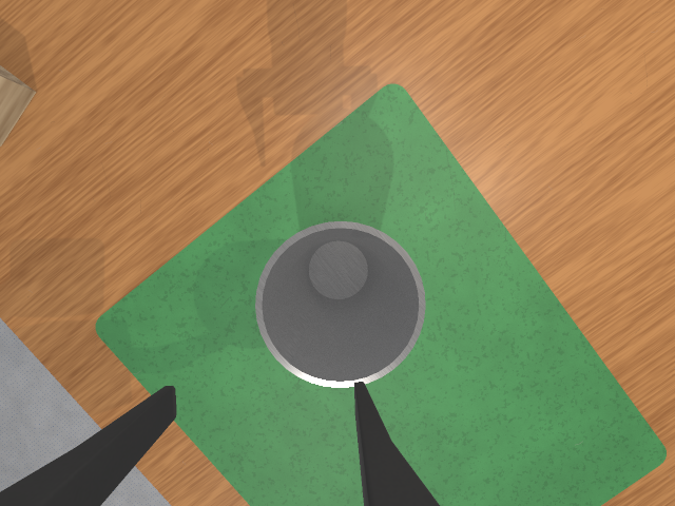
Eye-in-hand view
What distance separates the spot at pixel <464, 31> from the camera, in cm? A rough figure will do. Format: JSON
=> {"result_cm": 23}
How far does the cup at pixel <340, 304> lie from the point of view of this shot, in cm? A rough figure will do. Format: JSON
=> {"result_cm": 23}
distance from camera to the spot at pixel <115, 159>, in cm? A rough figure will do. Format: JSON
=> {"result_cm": 24}
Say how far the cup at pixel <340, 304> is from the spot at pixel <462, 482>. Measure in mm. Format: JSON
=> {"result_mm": 197}
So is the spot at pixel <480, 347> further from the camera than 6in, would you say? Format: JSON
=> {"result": true}
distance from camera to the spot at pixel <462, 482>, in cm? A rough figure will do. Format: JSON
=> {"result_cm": 26}
